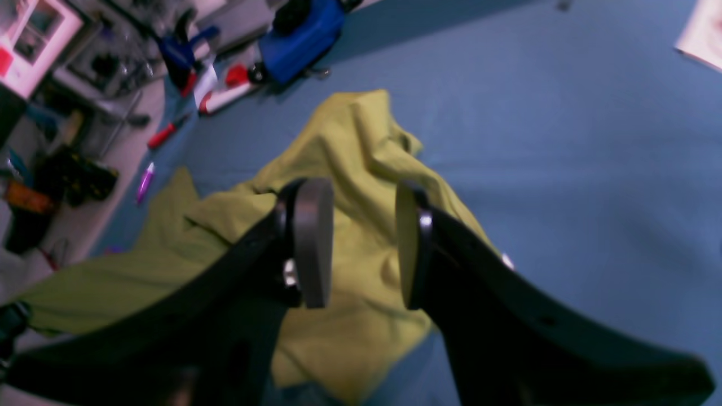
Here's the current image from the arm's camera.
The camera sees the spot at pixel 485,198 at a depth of 220 mm.
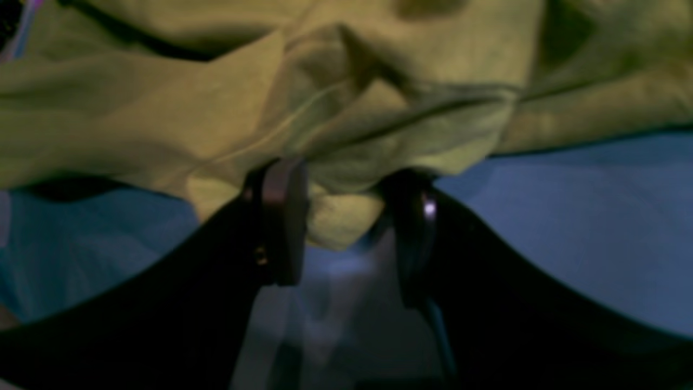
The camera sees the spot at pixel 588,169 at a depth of 89 mm.
